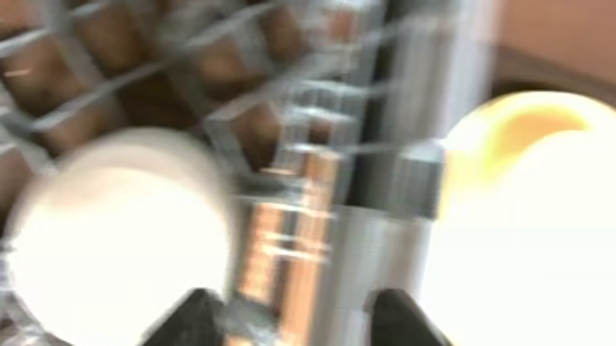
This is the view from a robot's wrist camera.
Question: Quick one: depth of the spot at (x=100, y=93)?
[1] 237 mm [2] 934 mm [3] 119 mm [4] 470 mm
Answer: 1

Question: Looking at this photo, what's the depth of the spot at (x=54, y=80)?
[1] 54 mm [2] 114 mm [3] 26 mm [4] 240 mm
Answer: 4

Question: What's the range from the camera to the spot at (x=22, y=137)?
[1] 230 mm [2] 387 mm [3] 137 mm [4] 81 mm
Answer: 1

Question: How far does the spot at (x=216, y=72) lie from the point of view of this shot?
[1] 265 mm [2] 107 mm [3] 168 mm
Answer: 1

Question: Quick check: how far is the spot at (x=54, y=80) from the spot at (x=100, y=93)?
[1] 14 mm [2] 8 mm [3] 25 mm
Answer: 3

